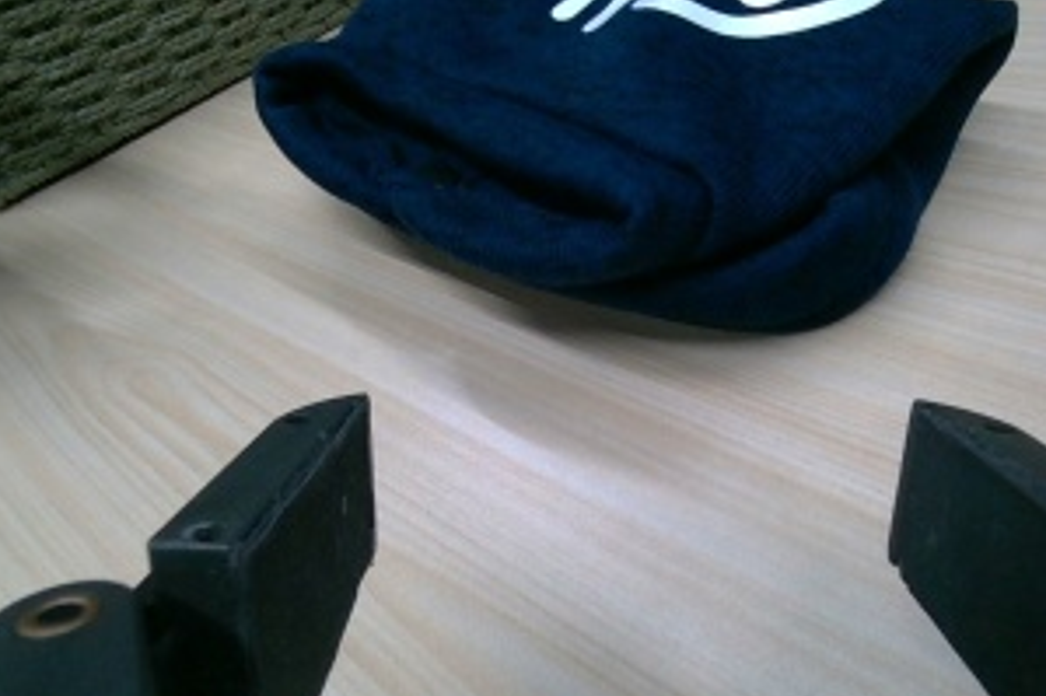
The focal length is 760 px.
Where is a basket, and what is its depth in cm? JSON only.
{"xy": [103, 43], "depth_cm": 33.7}
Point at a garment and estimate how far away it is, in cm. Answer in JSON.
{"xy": [659, 138], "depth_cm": 18.6}
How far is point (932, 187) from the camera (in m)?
0.225
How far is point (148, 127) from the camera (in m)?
0.365
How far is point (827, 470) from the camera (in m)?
0.168
